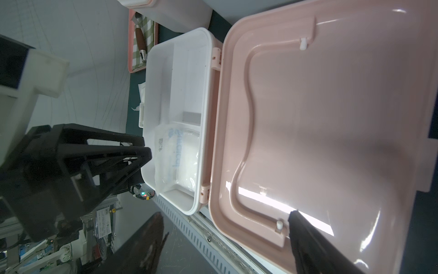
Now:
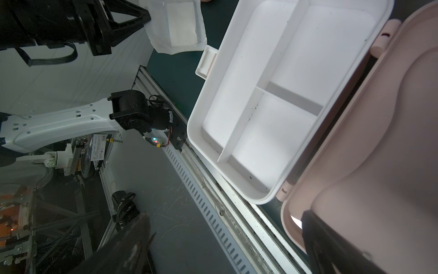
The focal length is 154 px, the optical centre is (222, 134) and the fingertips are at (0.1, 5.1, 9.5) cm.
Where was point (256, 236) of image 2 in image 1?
[241, 249]
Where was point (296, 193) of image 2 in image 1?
[213, 191]
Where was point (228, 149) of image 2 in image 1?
[170, 178]
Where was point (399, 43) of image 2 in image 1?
[230, 58]
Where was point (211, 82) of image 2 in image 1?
[147, 128]
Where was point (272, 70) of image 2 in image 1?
[181, 103]
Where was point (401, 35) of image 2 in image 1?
[230, 53]
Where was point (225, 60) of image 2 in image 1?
[152, 108]
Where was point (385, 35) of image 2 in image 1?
[214, 58]
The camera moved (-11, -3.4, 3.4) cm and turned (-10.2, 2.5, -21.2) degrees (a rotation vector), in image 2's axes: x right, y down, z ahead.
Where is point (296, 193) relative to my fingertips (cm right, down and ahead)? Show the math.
Same point in image 1: (213, 191)
Lens distortion: small
Without the rotation = (213, 191) rotated by (10.2, -2.5, 21.2) degrees = (193, 154)
Shift in x = 193 − 296 = -103 px
Pixels from centre = 193 − 222 = -29 px
Depth = (focal length × move right − pixels from centre × move ahead) / shift = (154 × (-11) − (-29) × 3.4) / (-103) = (-1694 − (-98.6)) / (-103) = -1595.4 / (-103) = 15.5 cm
Right of the camera ≈ 7.5 cm
Down from the camera ≈ 5.5 cm
Offset = (right, down, depth) − fingertips = (7.5, 5.5, 15.5) − (0.1, 5.1, 9.5) = (7.4, 0.4, 6.0) cm
Is that point where the fingertips would close? no
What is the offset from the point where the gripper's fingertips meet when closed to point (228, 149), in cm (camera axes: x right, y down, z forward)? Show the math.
Same point in image 1: (170, 178)
Lens distortion: small
Without the rotation = (170, 178) rotated by (10.2, -2.5, 21.2) degrees = (156, 128)
Shift in x = 156 − 228 = -72 px
Pixels from centre = 156 − 222 = -66 px
Depth = (focal length × move right − pixels from centre × move ahead) / shift = (154 × (-11) − (-66) × 3.4) / (-72) = (-1694 − (-224.4)) / (-72) = -1469.6 / (-72) = 20.4 cm
Right of the camera = (x − centre x) × depth / focal length = (228 − 222) × 20.4 / 154 = 0.8 cm
Down from the camera = (y − centre y) × depth / focal length = (149 − 134) × 20.4 / 154 = 2.0 cm
Offset = (right, down, depth) − fingertips = (0.8, 2.0, 20.4) − (0.1, 5.1, 9.5) = (0.7, -3.1, 10.9) cm
Is that point where the fingertips would close? no
